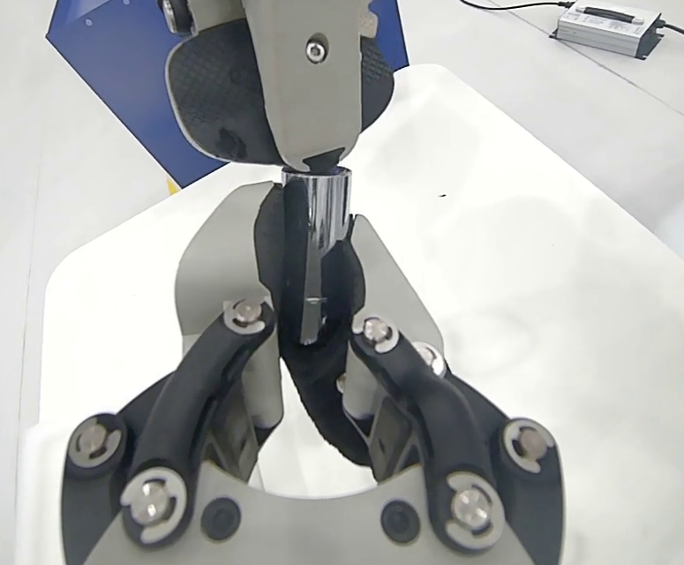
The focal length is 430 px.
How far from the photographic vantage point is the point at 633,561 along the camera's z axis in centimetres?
27.0

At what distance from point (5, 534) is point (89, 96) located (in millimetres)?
1964

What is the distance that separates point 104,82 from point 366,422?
0.56 metres

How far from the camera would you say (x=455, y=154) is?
451 mm

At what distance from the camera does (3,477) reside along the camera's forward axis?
1.13m

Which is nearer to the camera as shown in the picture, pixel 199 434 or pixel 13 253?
pixel 199 434

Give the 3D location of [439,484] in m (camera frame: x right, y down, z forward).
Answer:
(0.014, 0.029, 0.067)

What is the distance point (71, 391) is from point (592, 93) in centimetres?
142.5

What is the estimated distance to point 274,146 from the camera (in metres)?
0.11

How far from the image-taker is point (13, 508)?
1.08 meters

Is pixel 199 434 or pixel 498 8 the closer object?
pixel 199 434

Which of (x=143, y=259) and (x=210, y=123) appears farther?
(x=143, y=259)

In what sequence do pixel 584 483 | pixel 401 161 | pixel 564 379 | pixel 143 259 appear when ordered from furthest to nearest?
pixel 143 259
pixel 401 161
pixel 564 379
pixel 584 483

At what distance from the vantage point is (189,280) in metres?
0.09

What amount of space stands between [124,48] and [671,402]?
0.62 metres

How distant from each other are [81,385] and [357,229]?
1.476 feet

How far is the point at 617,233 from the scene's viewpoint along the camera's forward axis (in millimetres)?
361

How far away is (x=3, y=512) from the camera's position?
1085mm

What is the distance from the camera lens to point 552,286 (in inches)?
14.10

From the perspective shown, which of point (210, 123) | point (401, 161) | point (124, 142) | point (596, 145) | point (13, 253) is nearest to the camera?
point (210, 123)

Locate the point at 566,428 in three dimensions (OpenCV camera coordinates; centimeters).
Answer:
(15.5, 10.1, 31.3)

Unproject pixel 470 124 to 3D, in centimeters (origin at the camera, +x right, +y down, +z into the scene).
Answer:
(14.5, -17.6, 46.2)
